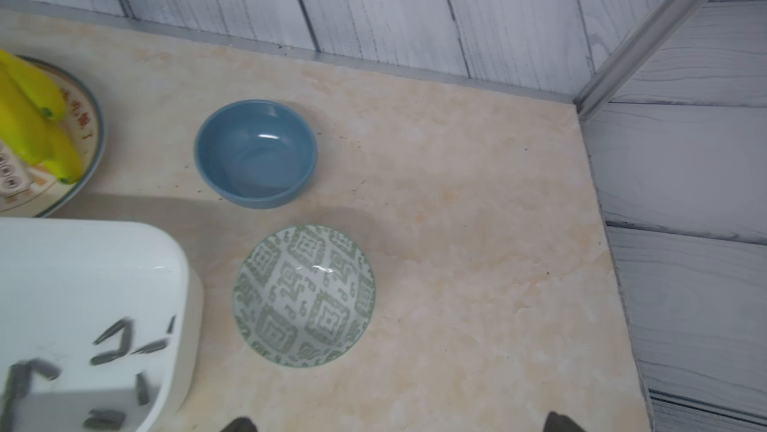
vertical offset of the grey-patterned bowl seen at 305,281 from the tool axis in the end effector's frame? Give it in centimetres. Down: 7.7 centimetres
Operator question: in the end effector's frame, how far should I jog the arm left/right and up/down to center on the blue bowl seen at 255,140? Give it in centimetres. Left: 17.9 centimetres, up: 3.5 centimetres
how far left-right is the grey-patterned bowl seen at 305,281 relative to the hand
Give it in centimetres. Left: 10.4 centimetres
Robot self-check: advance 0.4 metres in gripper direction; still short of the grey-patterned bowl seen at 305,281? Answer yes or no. No
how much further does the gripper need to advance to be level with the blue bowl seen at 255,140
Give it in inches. 11.7 inches
